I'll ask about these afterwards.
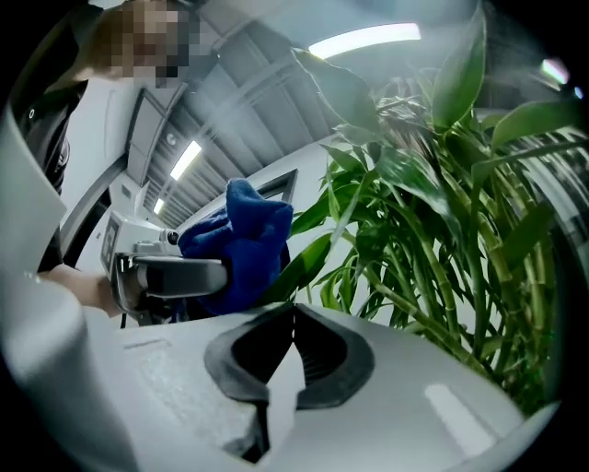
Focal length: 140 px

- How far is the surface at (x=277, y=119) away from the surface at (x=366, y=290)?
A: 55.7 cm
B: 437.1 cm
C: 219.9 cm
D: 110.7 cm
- C
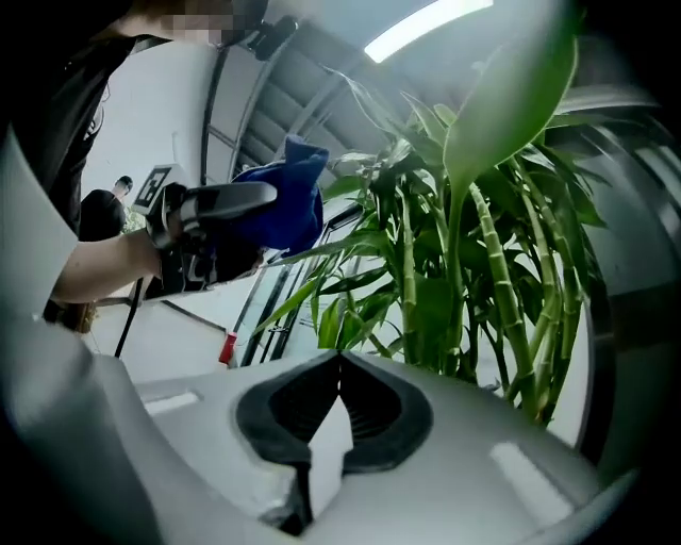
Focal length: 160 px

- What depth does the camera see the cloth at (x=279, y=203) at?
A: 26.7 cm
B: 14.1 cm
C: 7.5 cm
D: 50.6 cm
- B
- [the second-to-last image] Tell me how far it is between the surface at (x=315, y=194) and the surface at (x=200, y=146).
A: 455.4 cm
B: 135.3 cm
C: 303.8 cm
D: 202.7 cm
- D
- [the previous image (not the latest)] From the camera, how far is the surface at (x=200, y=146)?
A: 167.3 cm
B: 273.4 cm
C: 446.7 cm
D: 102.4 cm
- A
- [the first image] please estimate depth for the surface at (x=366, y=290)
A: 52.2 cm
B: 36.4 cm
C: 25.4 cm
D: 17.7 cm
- A
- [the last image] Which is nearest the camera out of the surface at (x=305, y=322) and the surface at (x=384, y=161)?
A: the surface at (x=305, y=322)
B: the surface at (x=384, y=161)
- B
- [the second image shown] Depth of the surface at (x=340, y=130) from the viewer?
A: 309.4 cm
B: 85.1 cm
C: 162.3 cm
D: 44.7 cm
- C
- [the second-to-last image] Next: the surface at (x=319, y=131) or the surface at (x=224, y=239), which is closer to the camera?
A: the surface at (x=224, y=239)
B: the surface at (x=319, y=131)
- A
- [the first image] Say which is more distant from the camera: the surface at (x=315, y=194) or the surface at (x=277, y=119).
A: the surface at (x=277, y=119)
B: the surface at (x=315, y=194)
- A
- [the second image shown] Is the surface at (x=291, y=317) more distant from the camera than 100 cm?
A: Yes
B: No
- A
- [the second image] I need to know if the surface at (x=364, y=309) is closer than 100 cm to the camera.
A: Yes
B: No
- A
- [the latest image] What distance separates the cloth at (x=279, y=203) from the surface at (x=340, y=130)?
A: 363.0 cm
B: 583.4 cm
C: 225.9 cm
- C
